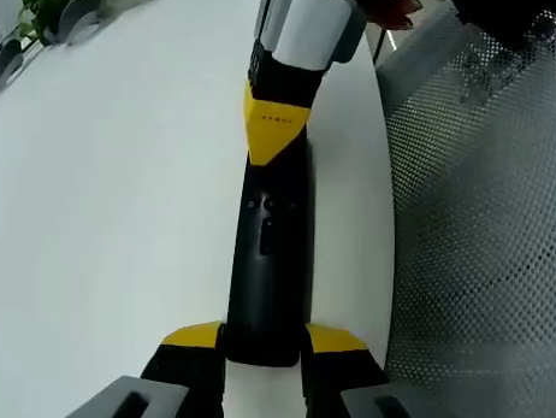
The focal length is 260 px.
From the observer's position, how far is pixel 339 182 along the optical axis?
0.534ft

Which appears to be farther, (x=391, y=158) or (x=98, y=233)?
(x=391, y=158)

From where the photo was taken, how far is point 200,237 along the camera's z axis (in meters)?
0.14

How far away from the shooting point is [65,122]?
0.18 meters

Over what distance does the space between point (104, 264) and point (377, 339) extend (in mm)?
173

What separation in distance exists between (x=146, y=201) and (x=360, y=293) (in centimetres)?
14.5

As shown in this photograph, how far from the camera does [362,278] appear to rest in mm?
138

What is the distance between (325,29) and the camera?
7.8 cm

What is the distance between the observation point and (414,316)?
0.393ft

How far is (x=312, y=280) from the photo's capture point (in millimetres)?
137

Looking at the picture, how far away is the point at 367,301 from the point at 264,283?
0.06 m

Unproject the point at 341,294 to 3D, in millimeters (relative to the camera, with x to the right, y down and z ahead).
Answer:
(36, 48, 134)

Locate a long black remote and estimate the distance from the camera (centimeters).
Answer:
[265, 237], 12.8 centimeters

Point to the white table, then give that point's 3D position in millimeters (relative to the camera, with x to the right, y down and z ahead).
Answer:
(108, 189), at (-123, -13, 155)

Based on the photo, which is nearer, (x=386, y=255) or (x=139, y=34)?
(x=386, y=255)

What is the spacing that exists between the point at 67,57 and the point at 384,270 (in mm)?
502

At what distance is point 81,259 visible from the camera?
13.4 cm

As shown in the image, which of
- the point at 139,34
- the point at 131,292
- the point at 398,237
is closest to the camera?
the point at 131,292

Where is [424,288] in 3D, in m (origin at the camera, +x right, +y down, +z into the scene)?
(0.082, 0.045, 0.122)
